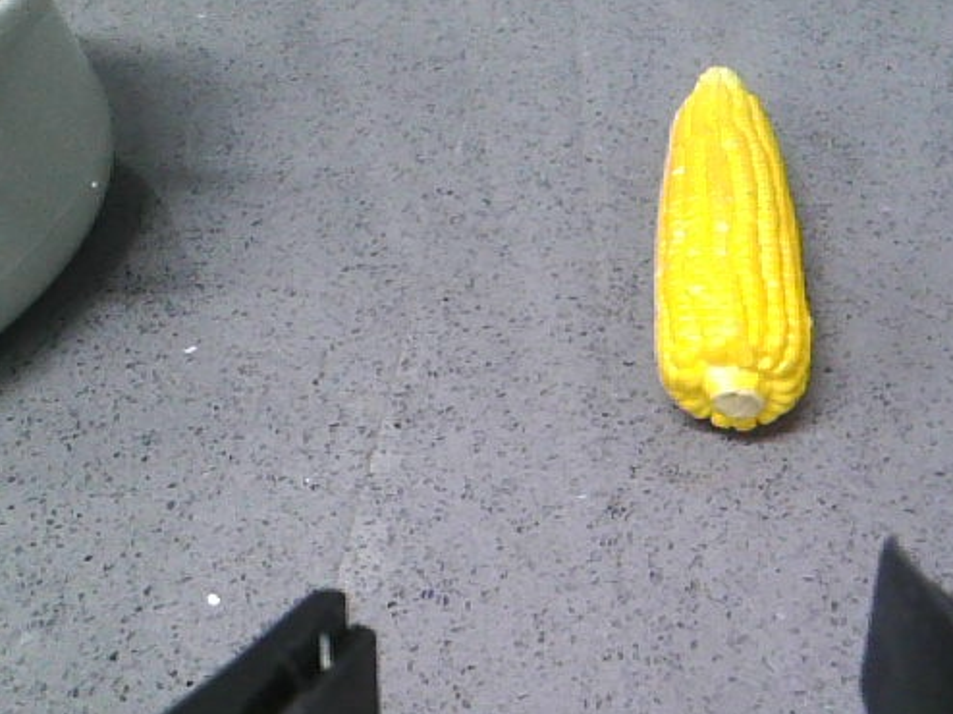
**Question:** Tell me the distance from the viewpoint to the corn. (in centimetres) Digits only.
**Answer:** 30.0

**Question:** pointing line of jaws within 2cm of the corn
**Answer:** No

